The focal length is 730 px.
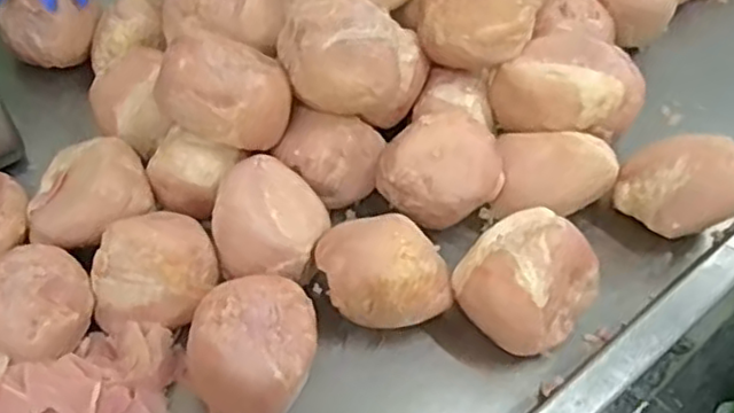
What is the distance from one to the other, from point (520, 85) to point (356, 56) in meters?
0.20

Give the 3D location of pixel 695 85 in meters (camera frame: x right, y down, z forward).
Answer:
(0.435, -0.164, 1.072)

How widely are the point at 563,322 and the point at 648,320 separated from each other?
0.08m

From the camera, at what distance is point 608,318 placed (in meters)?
0.81

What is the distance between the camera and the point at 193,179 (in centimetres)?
75.3

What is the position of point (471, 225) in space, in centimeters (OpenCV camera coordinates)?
(11.4, 2.2, 85.6)

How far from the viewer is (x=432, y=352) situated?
2.450 feet

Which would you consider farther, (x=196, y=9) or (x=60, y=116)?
(x=60, y=116)

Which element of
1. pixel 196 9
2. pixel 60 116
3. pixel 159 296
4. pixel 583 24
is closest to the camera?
pixel 159 296

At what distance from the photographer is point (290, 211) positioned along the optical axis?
2.395 feet

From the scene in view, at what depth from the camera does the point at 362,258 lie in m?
0.70

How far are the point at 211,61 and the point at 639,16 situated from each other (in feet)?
2.07

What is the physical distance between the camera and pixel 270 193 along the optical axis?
0.73 m

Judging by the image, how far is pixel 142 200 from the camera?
2.455 ft

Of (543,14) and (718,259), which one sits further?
(543,14)

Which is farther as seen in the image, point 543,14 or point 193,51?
point 543,14

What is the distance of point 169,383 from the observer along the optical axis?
69.3 cm

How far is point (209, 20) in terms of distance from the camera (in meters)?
0.81

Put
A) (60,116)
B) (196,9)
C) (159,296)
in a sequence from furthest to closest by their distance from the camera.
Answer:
(60,116)
(196,9)
(159,296)

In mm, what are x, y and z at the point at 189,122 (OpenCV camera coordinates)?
(-185, -87, 733)

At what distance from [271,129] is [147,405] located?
0.31 meters

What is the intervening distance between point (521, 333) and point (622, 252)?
22.0 centimetres

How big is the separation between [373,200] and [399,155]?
0.10m
